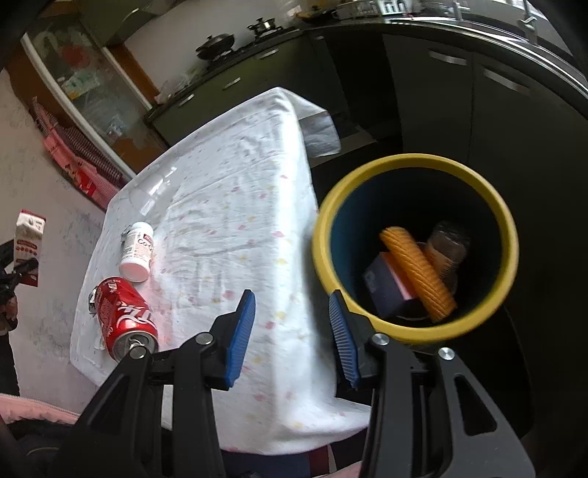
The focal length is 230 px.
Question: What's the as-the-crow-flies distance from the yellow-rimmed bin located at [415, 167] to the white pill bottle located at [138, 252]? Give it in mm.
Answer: 378mm

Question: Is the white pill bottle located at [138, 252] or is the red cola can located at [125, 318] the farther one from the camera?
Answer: the white pill bottle

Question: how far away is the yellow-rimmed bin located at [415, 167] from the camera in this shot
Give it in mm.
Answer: 252mm

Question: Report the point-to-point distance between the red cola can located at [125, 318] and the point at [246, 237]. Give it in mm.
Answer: 150mm

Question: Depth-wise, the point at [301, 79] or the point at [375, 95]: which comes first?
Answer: the point at [375, 95]

